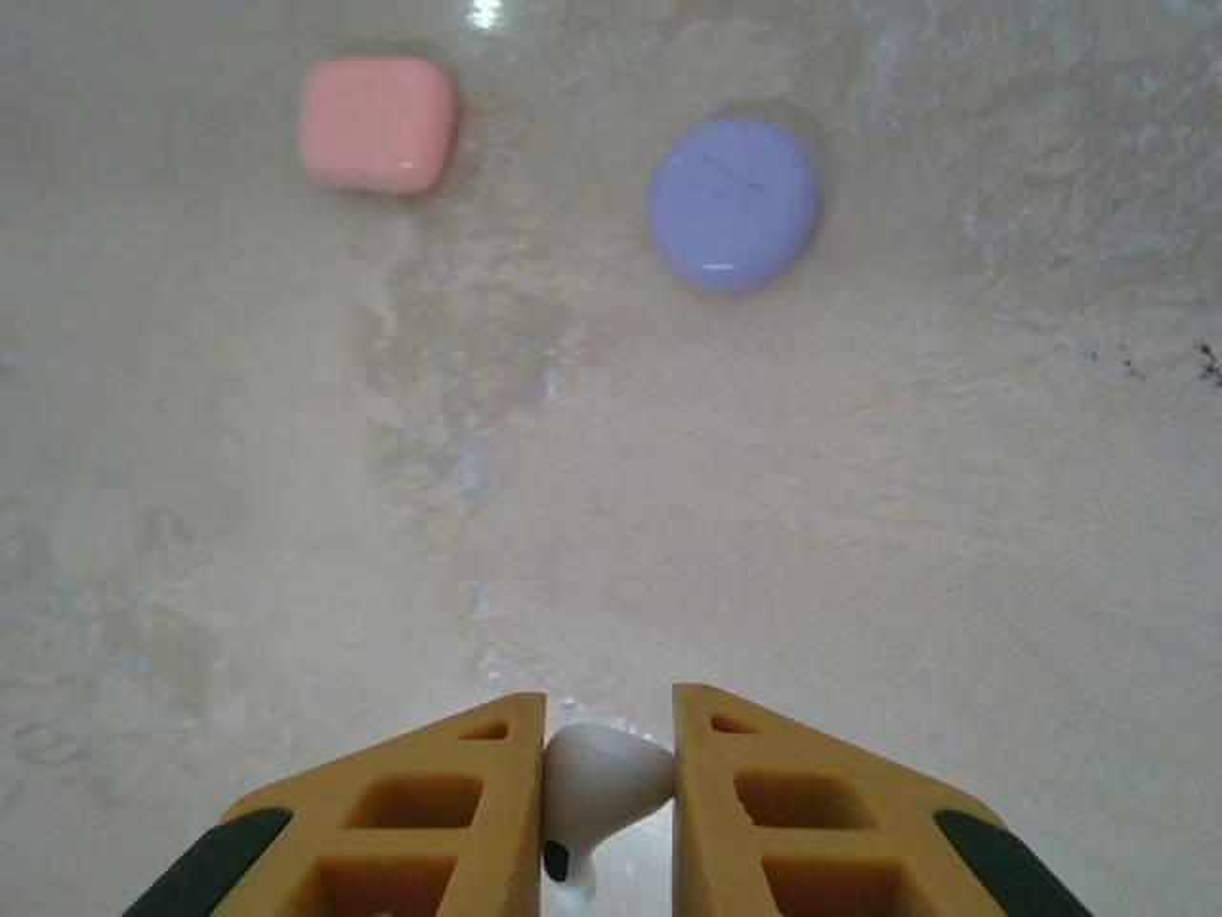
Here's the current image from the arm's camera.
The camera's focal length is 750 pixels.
The real width of the round purple case at pixel (736, 186) is roughly 0.048 meters.
The z-distance from the camera to the round purple case at pixel (736, 186) is 0.211 meters.
A string stretched from the pink case at pixel (375, 113) to the round purple case at pixel (736, 186) would measure 0.132 meters.
